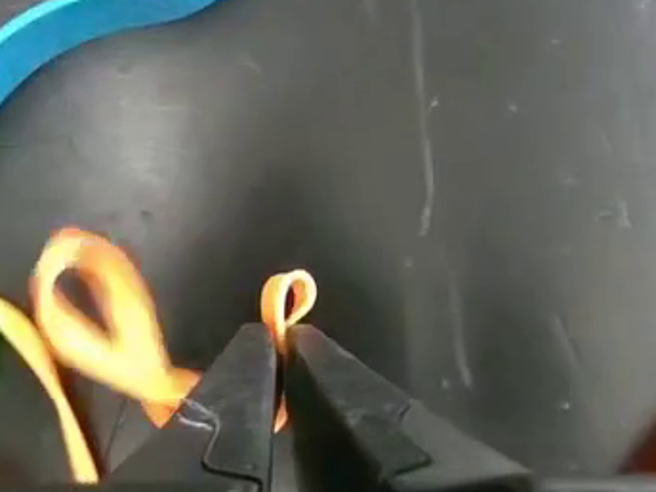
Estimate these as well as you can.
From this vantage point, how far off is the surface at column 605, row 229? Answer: About 0.122 metres from the camera.
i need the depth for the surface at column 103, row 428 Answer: About 0.110 metres from the camera.
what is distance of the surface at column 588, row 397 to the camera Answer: 0.122 metres or so.
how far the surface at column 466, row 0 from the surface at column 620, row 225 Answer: About 0.050 metres, straight-line.
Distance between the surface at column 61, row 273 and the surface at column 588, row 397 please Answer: Just about 0.100 metres.
